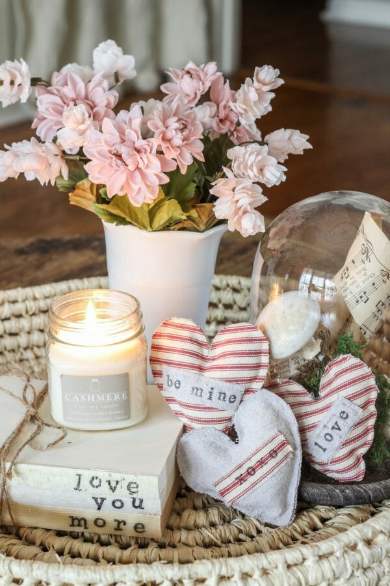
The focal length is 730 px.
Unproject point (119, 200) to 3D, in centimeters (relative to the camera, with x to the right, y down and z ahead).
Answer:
(-8, -10, 78)

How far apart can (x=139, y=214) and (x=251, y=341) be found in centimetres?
19

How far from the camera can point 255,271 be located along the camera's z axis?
2.90ft

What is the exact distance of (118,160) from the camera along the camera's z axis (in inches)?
27.7

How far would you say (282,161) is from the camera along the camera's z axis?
0.84 meters

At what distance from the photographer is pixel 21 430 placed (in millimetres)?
704

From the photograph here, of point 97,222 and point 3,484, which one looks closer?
point 3,484

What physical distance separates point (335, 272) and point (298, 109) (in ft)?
9.84

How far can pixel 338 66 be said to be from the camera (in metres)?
4.38

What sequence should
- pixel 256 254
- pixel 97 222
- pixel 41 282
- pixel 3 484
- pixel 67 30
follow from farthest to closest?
pixel 67 30
pixel 97 222
pixel 41 282
pixel 256 254
pixel 3 484

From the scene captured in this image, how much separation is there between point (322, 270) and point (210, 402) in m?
0.20

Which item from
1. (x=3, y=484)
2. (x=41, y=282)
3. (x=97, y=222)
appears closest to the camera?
(x=3, y=484)

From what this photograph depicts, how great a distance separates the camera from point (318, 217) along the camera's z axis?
2.73 ft

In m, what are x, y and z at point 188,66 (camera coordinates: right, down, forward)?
(-0.01, -0.25, 0.81)

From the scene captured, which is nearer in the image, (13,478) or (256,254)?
(13,478)

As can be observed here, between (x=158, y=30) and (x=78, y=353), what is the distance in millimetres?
3399

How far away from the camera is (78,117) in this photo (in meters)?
0.73

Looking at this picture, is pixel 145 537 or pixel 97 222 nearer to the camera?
pixel 145 537

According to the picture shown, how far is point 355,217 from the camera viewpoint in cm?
81

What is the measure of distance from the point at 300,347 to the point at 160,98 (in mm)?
3066

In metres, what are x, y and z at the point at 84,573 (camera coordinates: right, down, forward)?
(-0.09, 0.23, 0.60)

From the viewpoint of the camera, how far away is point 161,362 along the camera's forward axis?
2.40ft

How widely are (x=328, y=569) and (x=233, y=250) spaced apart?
71 cm
